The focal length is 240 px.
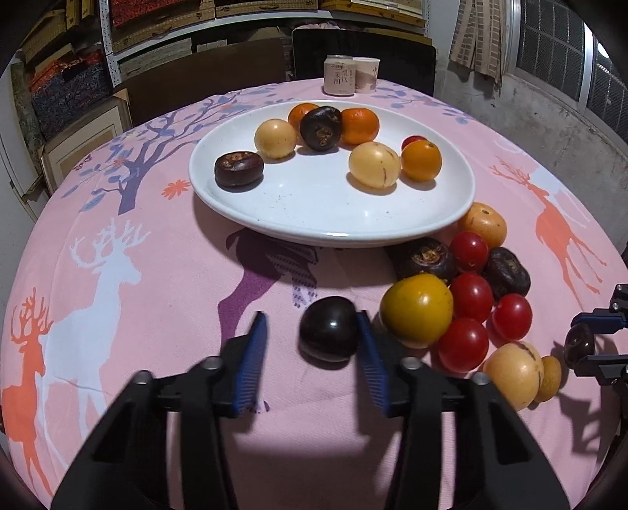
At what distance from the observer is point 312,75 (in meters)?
0.980

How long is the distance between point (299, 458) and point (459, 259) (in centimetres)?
14.3

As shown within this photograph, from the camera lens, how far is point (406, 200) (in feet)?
0.592

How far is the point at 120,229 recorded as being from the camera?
175 millimetres

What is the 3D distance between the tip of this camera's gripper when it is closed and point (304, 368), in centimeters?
2.8

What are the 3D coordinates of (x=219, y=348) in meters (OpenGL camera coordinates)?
(-0.049, -0.048, -0.116)

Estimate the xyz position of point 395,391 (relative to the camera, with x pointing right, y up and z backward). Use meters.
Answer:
(0.027, -0.042, -0.064)

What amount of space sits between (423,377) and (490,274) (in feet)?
0.350

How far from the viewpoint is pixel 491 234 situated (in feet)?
0.450

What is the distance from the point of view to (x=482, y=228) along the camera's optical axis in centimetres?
14.0

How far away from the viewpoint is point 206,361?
0.080 metres

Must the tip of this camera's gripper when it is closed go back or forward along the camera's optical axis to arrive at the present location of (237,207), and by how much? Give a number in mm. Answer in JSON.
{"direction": "forward", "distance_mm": 36}

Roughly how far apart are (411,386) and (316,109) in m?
0.229

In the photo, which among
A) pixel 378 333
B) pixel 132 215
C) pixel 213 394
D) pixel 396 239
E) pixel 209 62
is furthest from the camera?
pixel 209 62

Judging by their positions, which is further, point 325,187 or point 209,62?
point 209,62

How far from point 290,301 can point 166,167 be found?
0.234 metres

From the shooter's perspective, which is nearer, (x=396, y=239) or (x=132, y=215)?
(x=396, y=239)

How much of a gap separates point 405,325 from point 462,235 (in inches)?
3.30

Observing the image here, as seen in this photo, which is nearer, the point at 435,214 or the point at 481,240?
the point at 481,240

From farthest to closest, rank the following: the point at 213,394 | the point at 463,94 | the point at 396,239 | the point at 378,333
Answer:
the point at 463,94, the point at 396,239, the point at 378,333, the point at 213,394

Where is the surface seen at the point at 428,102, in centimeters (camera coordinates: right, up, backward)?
(25.6, 33.9, -40.0)

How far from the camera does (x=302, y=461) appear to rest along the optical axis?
0.082 meters

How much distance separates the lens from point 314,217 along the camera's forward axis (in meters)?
0.167

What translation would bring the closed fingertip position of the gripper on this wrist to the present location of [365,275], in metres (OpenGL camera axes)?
(0.034, 0.024, -0.015)

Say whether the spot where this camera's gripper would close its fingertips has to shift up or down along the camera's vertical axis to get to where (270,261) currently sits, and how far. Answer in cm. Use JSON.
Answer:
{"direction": "up", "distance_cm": 3.3}

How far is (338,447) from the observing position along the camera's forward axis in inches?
3.41

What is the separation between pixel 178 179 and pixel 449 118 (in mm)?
460
